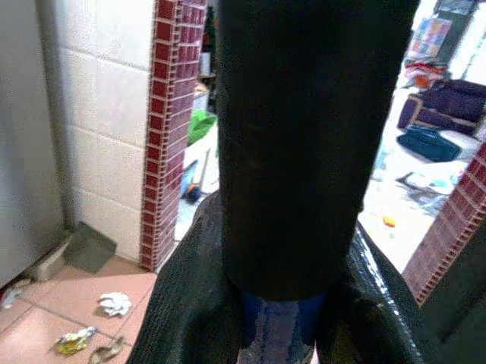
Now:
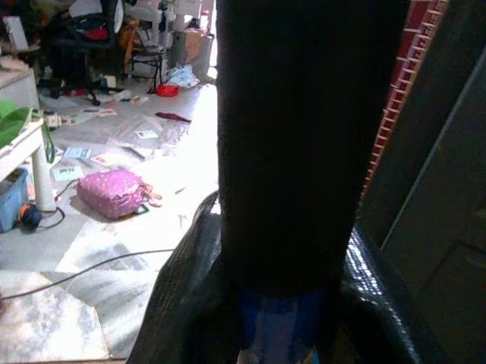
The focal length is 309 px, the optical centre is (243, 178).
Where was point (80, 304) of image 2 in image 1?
hidden
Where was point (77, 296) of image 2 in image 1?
hidden
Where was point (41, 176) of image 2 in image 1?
[208, 166]
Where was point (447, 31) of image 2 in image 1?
out of view
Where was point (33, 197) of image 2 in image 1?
[196, 181]
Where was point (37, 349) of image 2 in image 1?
hidden
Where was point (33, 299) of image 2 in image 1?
hidden
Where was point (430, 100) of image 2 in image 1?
out of view
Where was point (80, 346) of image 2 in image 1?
hidden
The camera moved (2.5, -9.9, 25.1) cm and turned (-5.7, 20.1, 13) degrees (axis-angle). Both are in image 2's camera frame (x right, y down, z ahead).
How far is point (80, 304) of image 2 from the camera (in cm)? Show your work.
In image 1: hidden, so can't triangulate
Depth ~ 92.5 cm
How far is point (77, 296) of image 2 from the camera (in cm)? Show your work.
In image 1: hidden, so can't triangulate
Depth ~ 94.2 cm
